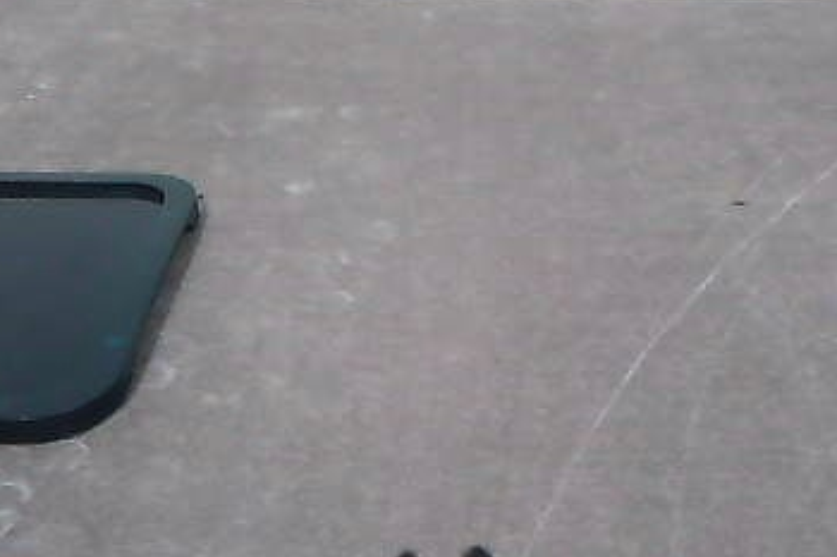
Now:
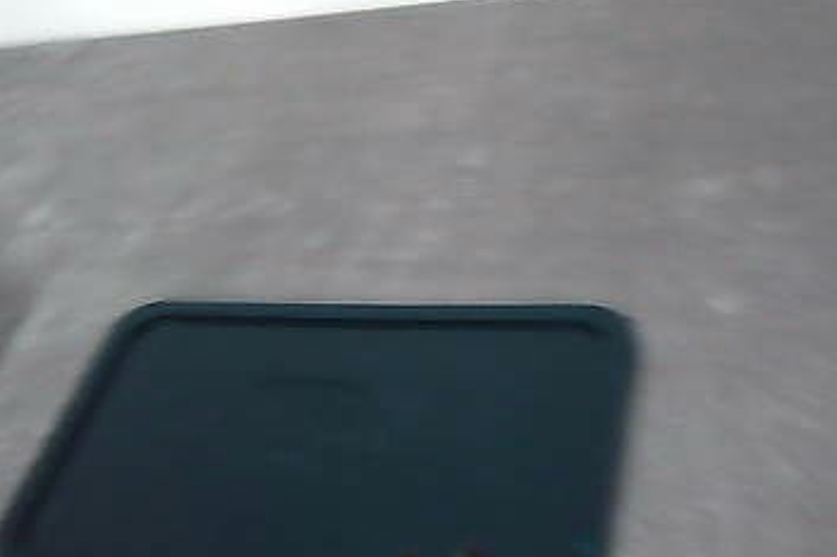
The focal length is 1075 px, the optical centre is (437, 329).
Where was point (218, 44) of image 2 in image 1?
out of view
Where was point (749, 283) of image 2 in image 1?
[323, 174]
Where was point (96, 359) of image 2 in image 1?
out of view
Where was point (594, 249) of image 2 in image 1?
[165, 147]
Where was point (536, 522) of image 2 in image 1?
[58, 329]
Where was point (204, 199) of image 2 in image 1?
out of view
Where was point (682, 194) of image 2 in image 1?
[263, 117]
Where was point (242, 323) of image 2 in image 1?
out of view
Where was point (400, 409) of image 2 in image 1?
out of view
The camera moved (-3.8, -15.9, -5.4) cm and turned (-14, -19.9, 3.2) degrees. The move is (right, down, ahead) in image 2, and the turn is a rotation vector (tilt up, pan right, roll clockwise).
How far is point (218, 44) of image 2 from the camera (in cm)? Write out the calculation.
In image 1: out of view, so can't triangulate
Depth by eye ≈ 75.3 cm
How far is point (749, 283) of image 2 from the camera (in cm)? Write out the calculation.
In image 1: (323, 174)
Lens distortion: small
With the camera's turn undone = (323, 174) rotated by (14, 19.9, -3.2) degrees = (692, -123)
Shift in y = -123 - 283 = -406 px
Pixels from centre = -123 - 329 = -452 px
Depth = (focal length * move down - pixels from centre * move ahead) / shift = (1075 * (-15.9) - (-452) * (-5.4)) / (-406) = (-17092.5 - 2440.8) / (-406) = -19533.3 / (-406) = 48.1 cm
